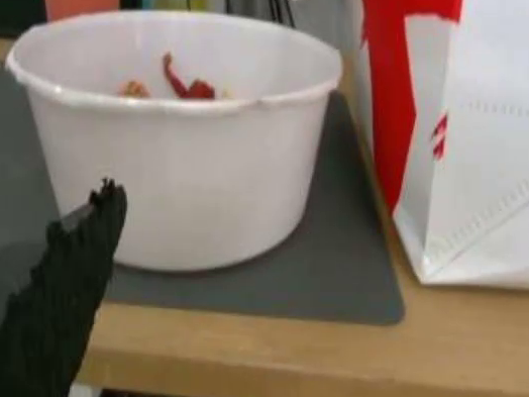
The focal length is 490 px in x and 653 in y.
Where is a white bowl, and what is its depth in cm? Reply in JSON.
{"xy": [215, 171], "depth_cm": 29.0}
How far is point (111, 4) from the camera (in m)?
0.471
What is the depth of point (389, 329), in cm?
30.6
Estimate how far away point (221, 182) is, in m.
0.294
